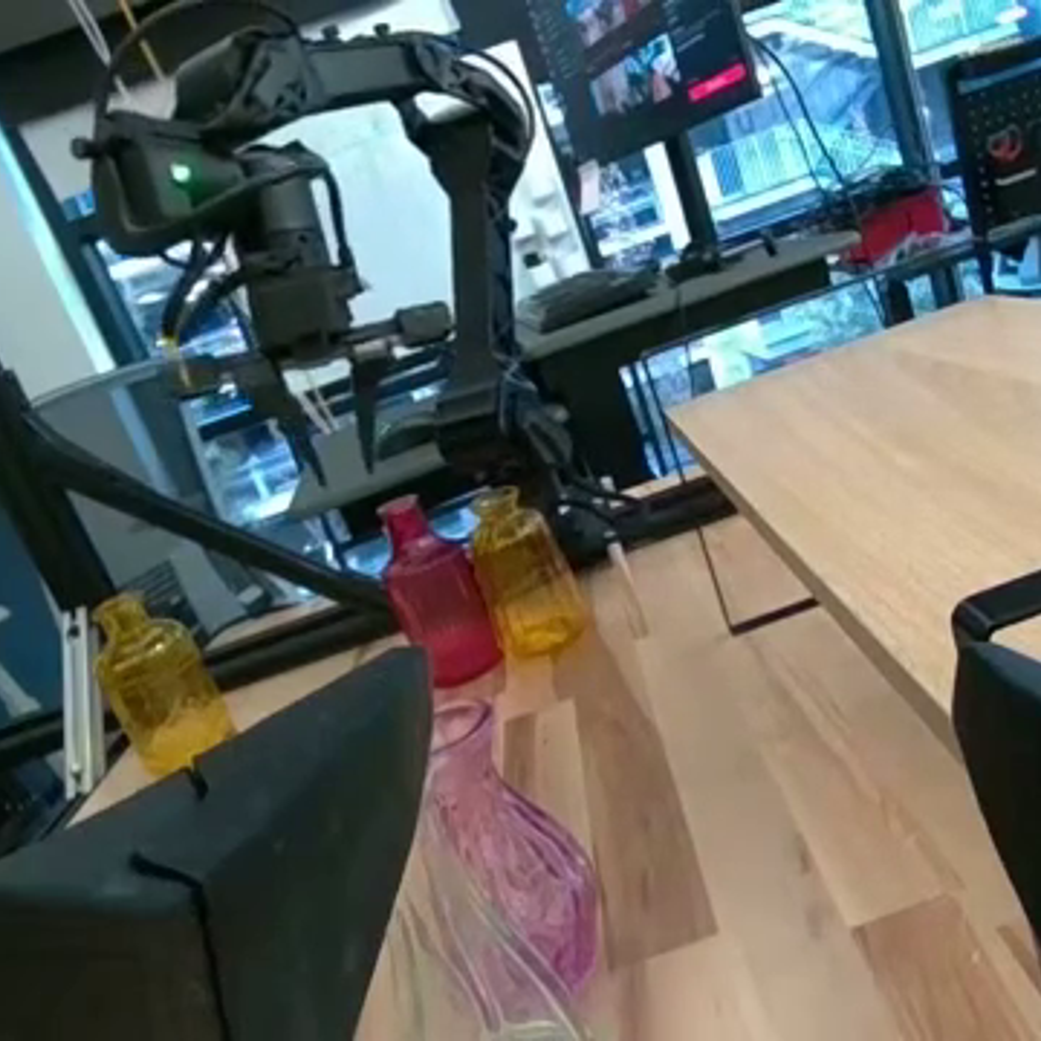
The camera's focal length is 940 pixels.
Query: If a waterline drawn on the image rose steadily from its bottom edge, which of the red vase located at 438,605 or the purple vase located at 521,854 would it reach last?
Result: the red vase
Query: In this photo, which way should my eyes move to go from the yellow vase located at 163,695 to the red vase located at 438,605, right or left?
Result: right
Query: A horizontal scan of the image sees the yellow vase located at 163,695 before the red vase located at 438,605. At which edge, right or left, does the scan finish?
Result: right
